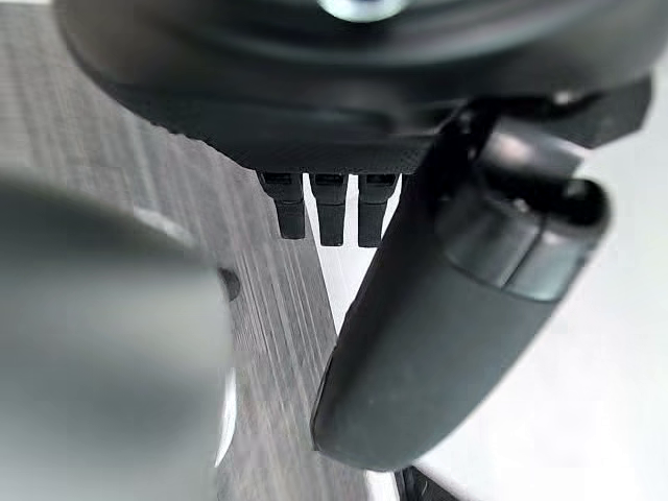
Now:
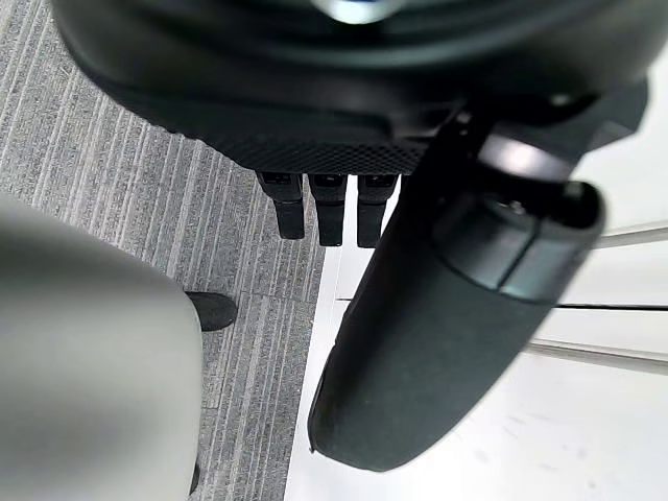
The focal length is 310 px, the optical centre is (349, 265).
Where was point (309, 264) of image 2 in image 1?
hidden
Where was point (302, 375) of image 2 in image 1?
[320, 290]
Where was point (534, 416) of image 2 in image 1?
hidden
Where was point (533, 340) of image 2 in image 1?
hidden
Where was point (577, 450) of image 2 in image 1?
hidden
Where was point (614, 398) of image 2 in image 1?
hidden
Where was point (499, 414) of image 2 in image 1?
hidden
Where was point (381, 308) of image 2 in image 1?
on the gripper
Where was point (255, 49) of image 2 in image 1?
on the gripper
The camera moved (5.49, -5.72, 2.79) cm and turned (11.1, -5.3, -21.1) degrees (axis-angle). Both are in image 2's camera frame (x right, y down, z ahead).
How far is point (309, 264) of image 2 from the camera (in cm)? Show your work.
Match in image 1: hidden, so can't triangulate
Estimated depth ≈ 67.2 cm
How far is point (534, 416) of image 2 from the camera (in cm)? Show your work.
Match in image 1: hidden, so can't triangulate
Estimated depth ≈ 20.8 cm
